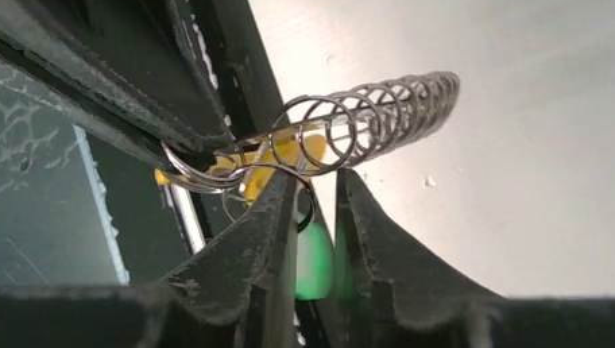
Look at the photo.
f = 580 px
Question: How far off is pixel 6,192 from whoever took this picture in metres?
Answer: I'd say 0.472m.

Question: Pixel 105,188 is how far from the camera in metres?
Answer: 0.428m, roughly.

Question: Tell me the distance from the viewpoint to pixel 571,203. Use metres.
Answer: 0.303m.

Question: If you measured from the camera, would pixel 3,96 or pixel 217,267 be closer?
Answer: Pixel 217,267.

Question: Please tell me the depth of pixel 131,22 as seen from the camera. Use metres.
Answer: 0.134m.

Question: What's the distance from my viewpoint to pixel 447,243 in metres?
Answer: The depth is 0.332m.

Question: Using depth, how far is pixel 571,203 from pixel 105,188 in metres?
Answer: Somewhere around 0.311m.

